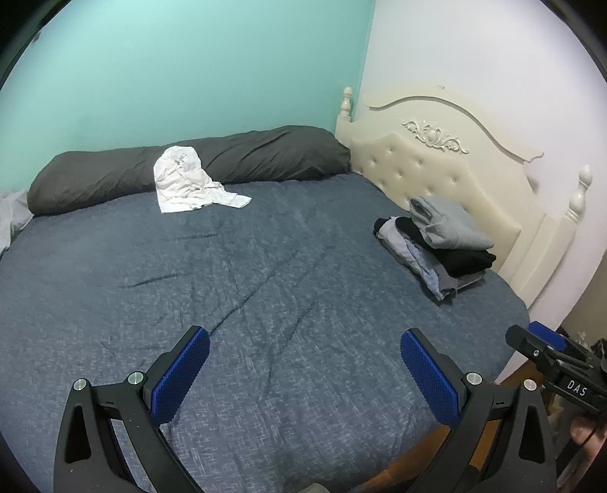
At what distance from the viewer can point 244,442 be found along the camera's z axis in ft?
0.851

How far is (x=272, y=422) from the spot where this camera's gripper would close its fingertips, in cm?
28.4

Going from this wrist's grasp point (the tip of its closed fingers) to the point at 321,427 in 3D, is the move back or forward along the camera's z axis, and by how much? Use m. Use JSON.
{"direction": "forward", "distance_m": 0.167}

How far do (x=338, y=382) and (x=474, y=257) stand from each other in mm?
481

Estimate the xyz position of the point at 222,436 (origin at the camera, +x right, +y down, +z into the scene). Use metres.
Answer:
(-0.123, 0.275, 0.260)

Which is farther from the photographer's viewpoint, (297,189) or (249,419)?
(297,189)

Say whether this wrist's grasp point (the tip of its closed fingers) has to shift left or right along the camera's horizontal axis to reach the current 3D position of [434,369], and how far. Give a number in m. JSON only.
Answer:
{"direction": "right", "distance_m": 0.052}

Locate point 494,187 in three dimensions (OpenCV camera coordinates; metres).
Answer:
(0.712, -0.257, 0.614)

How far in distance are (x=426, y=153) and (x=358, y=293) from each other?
74.3cm

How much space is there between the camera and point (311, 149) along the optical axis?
110.4 cm

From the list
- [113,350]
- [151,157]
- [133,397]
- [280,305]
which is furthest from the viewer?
[151,157]

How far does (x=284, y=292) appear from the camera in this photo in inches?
21.94

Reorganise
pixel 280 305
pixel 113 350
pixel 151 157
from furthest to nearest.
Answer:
pixel 151 157, pixel 280 305, pixel 113 350

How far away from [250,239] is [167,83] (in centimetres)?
99.0

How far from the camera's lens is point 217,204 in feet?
2.851

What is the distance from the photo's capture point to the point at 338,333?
474 mm

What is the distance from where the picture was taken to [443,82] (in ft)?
2.144

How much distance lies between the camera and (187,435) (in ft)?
0.805

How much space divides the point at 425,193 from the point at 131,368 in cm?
117.7

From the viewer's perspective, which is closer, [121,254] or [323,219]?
[121,254]

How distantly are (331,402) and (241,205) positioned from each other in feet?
2.509

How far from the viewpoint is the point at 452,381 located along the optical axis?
63 millimetres

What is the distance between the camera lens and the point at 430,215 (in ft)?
1.850

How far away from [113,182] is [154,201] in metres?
0.246

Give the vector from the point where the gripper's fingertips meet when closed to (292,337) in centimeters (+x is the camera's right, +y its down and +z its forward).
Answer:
(-2.1, 13.0, 32.4)

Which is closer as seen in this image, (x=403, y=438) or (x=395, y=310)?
(x=403, y=438)

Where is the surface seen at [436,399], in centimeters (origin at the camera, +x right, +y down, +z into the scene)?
(5.2, 5.5, 6.7)
